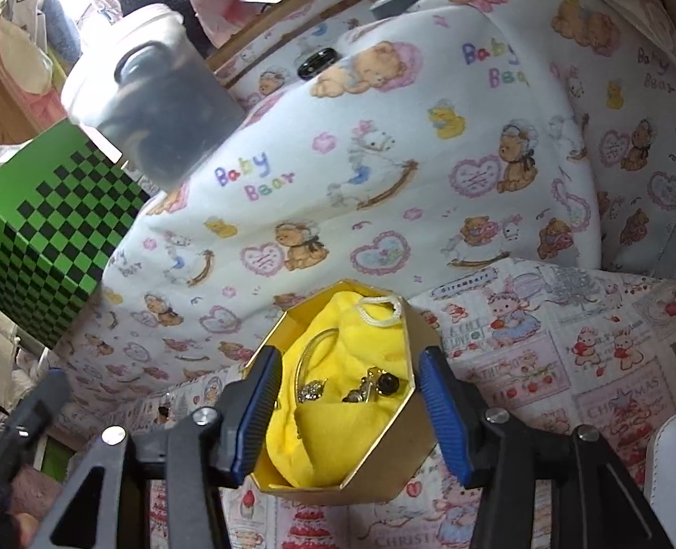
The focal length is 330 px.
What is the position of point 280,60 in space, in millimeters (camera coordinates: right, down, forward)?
(-44, -156, 198)

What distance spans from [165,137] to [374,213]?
0.128m

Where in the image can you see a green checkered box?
(44, 241)

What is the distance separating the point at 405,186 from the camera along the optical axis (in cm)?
15.3

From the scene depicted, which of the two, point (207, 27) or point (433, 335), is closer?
point (433, 335)

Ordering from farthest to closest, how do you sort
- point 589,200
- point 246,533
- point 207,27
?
point 207,27 > point 246,533 > point 589,200

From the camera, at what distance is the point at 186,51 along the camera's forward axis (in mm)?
143

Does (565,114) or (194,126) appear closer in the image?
(565,114)

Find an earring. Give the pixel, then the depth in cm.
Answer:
(314, 389), 18.6 cm

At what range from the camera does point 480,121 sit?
129 millimetres

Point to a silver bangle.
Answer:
[313,344]

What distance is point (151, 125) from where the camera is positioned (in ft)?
0.488

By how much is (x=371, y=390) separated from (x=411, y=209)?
0.095 metres

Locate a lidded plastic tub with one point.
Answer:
[161, 108]

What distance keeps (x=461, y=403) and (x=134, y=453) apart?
9.0 cm

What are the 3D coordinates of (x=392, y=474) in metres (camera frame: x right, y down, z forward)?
(0.022, 0.085, 0.118)

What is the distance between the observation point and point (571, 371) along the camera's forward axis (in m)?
0.122

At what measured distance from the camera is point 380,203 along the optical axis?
0.537 ft

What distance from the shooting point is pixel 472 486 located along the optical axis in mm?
60

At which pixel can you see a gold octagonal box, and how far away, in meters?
(384, 469), 0.114 meters

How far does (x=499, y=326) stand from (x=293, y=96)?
157mm

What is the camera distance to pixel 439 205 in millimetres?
165
